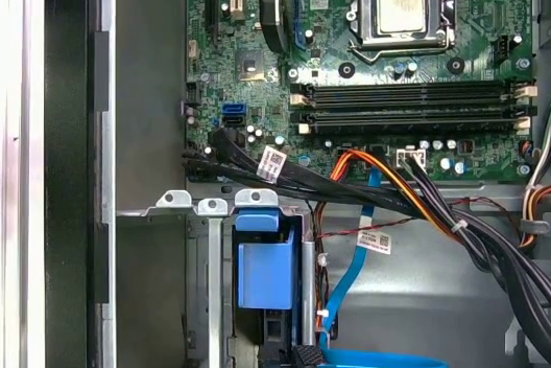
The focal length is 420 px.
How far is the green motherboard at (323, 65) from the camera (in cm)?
29.9
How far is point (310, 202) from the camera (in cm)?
26.1
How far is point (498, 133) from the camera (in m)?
0.285
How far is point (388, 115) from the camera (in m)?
0.285
